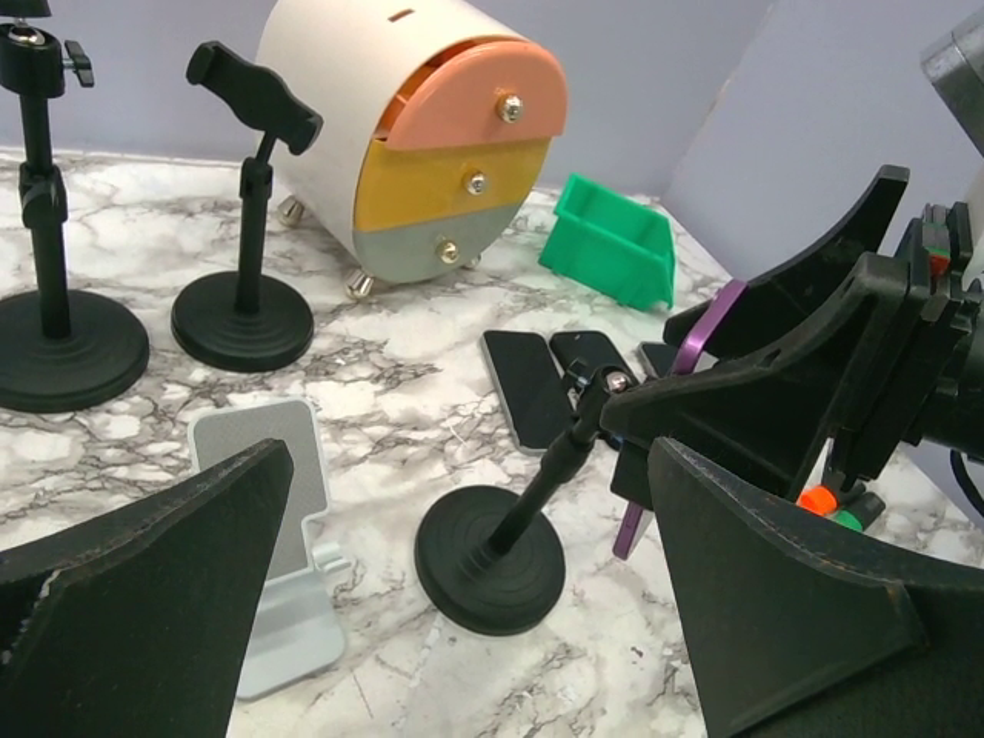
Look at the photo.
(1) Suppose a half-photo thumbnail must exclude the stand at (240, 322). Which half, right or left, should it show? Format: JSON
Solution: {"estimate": "right"}
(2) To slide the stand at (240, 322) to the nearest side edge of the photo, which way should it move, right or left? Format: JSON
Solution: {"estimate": "left"}
